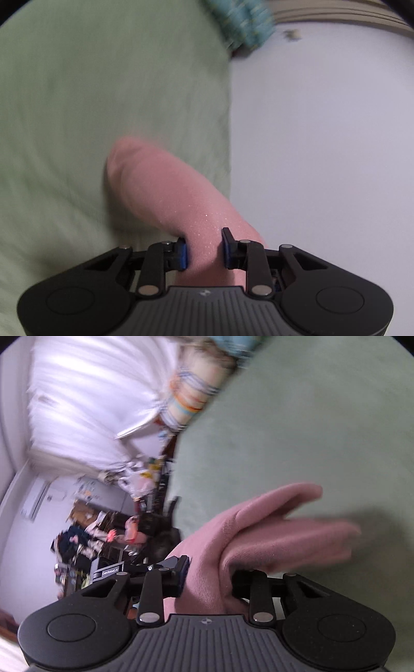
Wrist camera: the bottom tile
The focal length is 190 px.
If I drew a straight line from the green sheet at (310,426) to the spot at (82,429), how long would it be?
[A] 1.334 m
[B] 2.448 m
[B] 2.448 m
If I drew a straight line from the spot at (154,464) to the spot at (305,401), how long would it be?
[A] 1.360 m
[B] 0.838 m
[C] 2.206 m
[A] 1.360 m
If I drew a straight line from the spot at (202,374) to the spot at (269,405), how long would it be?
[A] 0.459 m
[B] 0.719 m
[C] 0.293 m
[B] 0.719 m
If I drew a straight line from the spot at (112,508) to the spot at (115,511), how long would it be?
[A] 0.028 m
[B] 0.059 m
[B] 0.059 m
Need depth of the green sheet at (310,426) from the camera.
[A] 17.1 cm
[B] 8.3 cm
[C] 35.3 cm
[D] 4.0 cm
[C] 35.3 cm
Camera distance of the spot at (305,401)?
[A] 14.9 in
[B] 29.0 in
[A] 14.9 in
